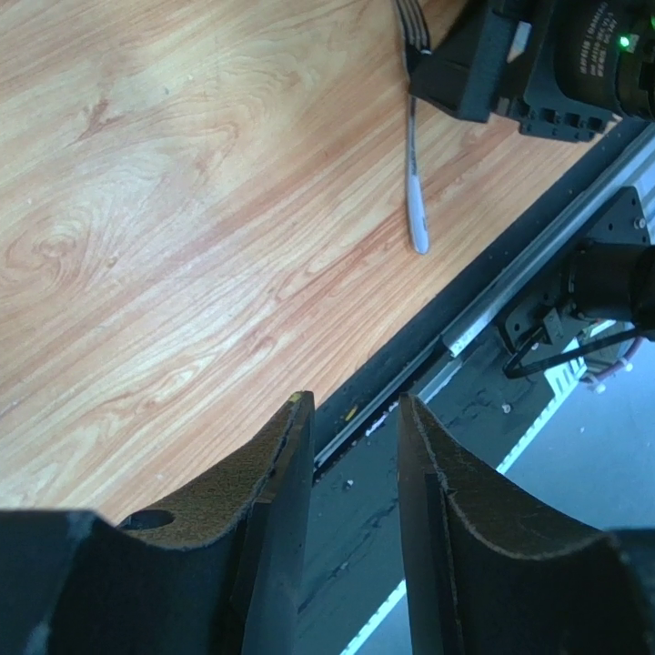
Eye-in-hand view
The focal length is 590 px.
Gripper aimed at the fork, within 3cm?
Options: Yes | No
Answer: No
I want to know how far the fork is from the camera.
Options: 26.2cm | 37.1cm
Answer: 37.1cm
